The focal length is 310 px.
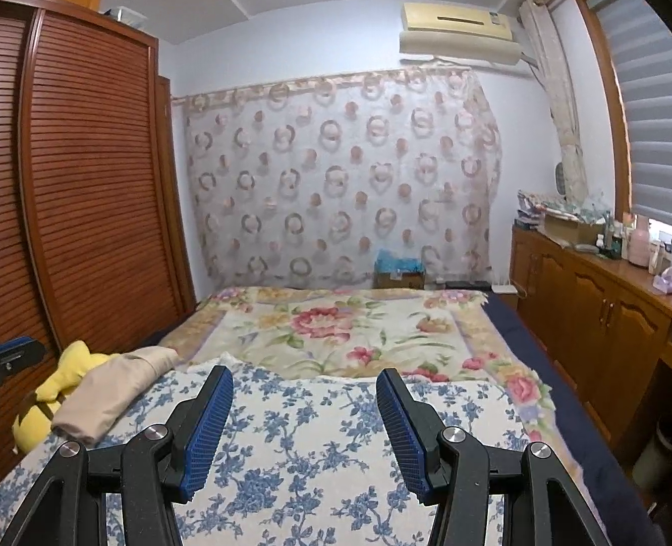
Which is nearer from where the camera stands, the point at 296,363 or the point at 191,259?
the point at 296,363

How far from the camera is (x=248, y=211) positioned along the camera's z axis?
2.176 metres

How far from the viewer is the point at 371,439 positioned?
340 mm

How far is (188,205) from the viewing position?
2.181 meters

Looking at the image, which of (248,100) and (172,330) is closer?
(172,330)

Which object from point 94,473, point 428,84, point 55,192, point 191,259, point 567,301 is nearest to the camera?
point 94,473

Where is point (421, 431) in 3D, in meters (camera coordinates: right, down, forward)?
(0.026, 0.046, 0.080)

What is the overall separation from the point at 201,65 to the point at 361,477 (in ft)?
8.730

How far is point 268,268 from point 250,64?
157.7 cm

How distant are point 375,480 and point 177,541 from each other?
0.299m

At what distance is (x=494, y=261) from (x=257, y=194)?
1801mm

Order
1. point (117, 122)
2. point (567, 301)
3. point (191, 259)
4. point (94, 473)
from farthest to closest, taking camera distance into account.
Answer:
point (191, 259) → point (567, 301) → point (117, 122) → point (94, 473)

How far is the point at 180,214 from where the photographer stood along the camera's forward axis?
2.078 metres

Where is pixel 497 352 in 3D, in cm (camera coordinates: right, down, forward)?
(57.0, 26.7, 96.0)

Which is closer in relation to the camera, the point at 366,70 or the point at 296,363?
the point at 296,363

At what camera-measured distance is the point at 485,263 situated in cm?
207.0

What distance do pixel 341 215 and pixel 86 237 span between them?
161.6 centimetres

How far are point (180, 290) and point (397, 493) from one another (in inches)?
55.45

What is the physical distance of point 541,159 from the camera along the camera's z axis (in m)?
1.854

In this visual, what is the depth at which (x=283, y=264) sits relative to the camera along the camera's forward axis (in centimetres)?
226.3

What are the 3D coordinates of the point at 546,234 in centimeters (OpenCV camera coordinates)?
(127.4, -24.9, 155.9)

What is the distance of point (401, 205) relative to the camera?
208.0 centimetres

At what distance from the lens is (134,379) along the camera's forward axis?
15.68 inches
